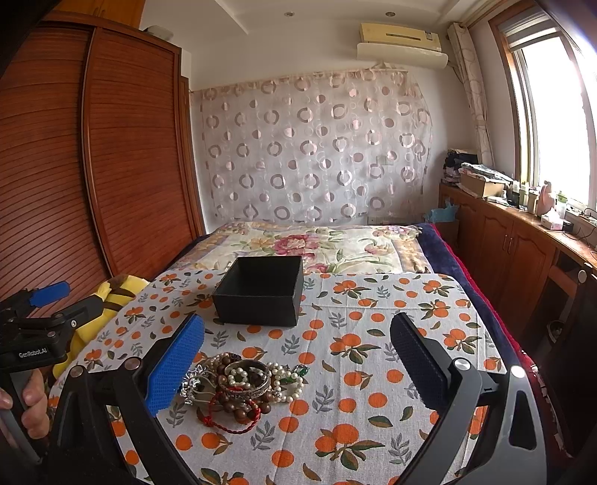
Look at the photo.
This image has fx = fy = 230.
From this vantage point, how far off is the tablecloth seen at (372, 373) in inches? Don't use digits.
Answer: nine inches
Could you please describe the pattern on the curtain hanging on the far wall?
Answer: It has a pattern of rings and round spots on a pale background.
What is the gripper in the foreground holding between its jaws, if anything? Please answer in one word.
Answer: Nothing.
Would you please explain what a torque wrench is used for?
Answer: It is used to tighten a bolt or nut to a specific torque.
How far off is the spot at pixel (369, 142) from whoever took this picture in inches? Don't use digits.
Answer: seventy-four inches
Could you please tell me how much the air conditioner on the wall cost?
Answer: Sorry, the photo can't show that.
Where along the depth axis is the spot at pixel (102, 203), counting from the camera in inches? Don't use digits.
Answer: twenty-eight inches
